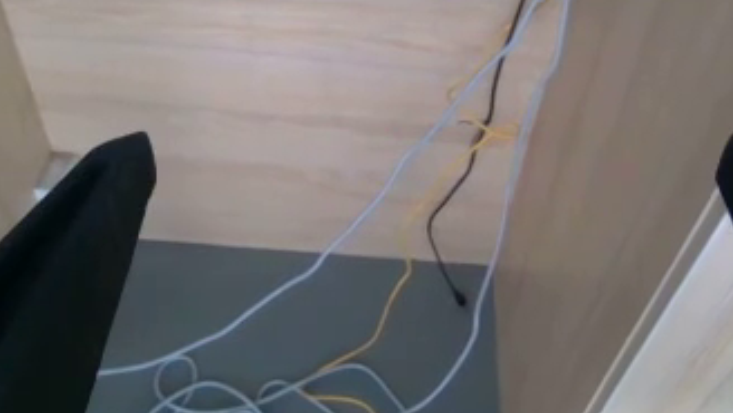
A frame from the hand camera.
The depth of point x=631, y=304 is 64.0 cm.
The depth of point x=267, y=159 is 116.3 cm.
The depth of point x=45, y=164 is 115.2 cm.
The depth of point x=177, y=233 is 131.1 cm.
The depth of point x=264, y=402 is 113.9 cm.
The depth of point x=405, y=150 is 112.1 cm.
